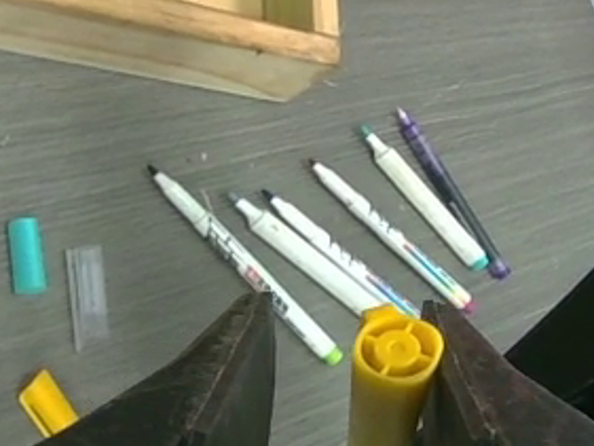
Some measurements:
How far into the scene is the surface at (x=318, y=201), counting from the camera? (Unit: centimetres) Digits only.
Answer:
44.3
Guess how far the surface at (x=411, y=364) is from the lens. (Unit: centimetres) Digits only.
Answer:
11.1
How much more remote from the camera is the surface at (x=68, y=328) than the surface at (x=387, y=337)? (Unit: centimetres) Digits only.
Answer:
24.4
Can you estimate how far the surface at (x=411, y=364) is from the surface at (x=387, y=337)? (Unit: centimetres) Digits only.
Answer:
0.5
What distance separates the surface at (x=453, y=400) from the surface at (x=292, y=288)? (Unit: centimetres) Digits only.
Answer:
32.6
